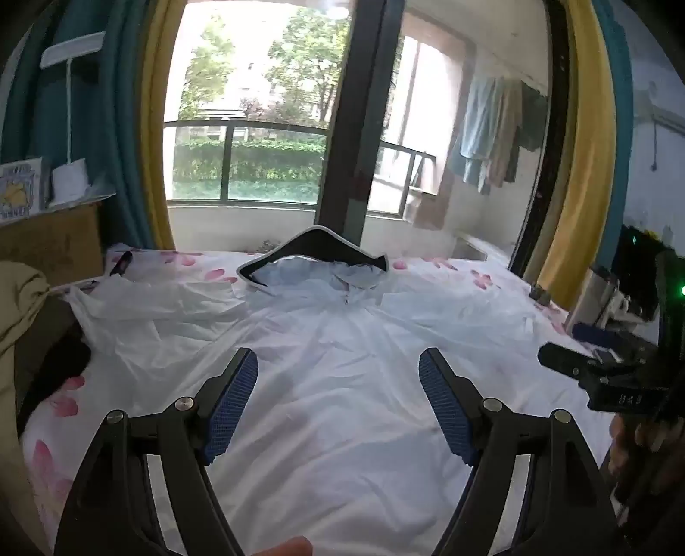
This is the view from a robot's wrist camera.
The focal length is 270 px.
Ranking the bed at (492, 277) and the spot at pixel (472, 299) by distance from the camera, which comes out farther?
bed at (492, 277)
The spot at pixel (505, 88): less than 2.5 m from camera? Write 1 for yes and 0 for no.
1
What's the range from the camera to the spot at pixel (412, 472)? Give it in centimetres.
18.1
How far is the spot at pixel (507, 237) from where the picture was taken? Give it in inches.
76.3
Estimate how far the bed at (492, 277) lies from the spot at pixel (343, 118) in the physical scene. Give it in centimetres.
52.2
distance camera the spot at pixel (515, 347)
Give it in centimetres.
35.6
